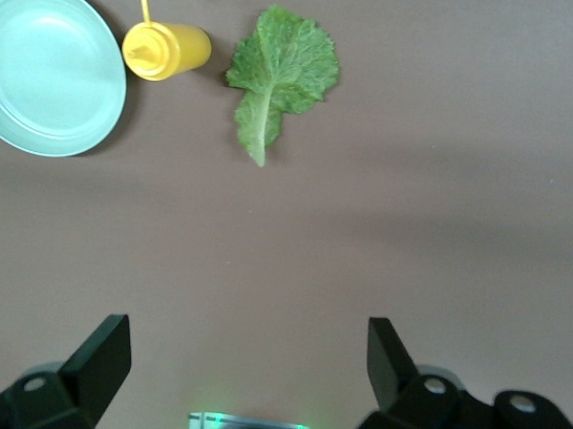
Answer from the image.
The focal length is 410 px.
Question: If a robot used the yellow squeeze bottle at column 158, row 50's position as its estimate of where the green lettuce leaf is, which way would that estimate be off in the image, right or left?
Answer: Left

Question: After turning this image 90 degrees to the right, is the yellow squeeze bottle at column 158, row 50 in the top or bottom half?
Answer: Top

